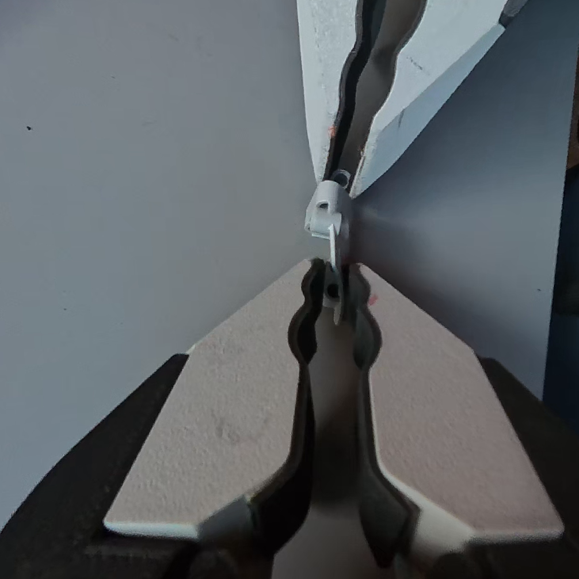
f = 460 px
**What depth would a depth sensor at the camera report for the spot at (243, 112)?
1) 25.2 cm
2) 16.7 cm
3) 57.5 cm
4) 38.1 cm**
2

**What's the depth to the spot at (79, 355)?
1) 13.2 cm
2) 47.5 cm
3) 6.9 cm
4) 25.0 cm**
1

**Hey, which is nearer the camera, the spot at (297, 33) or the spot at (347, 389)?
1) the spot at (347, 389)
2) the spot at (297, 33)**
1

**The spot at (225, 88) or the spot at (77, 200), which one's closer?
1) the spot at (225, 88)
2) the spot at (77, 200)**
2

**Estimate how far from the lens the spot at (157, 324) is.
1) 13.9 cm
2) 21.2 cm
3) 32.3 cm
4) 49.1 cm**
1

